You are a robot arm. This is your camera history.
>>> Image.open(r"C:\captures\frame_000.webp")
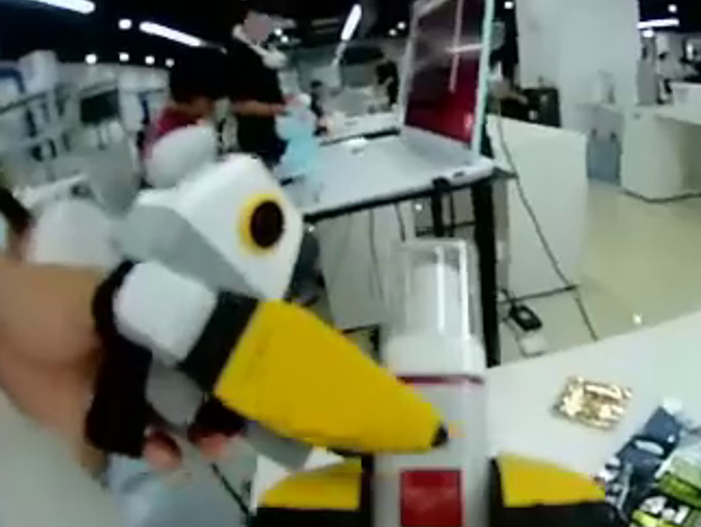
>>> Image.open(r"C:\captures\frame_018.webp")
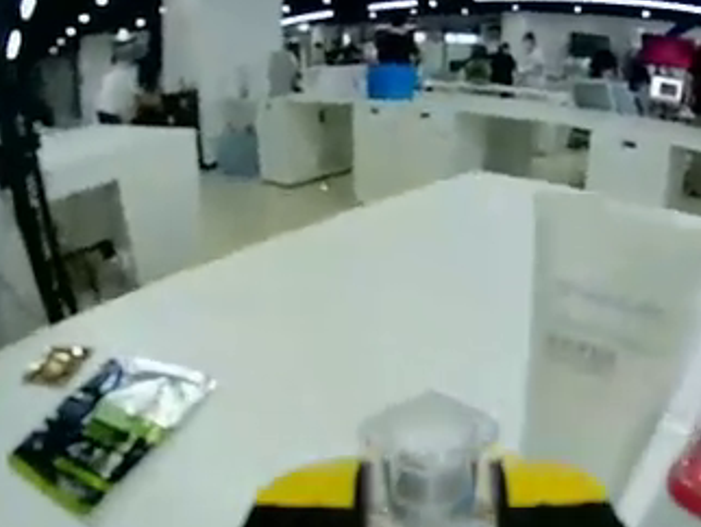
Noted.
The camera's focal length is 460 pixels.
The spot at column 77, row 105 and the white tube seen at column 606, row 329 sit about 555 centimetres from each other.
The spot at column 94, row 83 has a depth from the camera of 432 centimetres.
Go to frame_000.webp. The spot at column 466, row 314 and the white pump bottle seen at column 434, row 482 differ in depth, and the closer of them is the white pump bottle seen at column 434, row 482.
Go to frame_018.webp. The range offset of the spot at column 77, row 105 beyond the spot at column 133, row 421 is 397 centimetres.
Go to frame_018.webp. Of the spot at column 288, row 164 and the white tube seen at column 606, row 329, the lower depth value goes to the white tube seen at column 606, row 329.
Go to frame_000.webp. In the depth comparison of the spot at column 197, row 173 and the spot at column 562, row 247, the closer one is the spot at column 197, row 173.
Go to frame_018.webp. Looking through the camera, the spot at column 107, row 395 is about 32 centimetres away.
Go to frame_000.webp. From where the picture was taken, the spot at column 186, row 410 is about 14 centimetres away.
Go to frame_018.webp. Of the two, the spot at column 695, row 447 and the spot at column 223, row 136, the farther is the spot at column 223, row 136.
